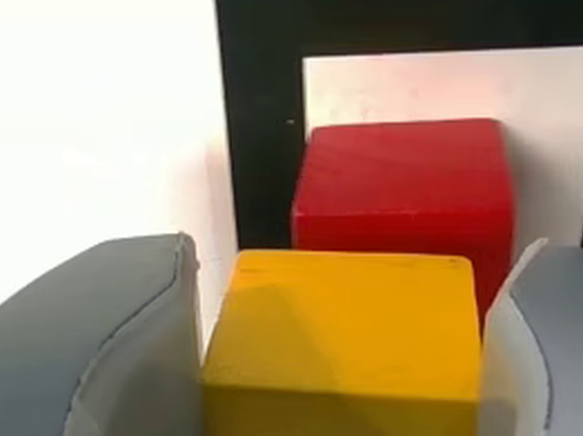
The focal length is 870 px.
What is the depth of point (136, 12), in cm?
18.5
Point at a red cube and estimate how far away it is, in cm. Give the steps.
Position in the image: (386, 187)
Edges: (292, 219), (512, 219)
Apparent size = 512 - 292 = 220 px
Actual size ≈ 3.9 cm
Depth = focal length × actual size / apparent size = 870 × 3.9 / 220 = 15.4 cm
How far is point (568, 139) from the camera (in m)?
0.18
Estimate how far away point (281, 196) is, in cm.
20.4
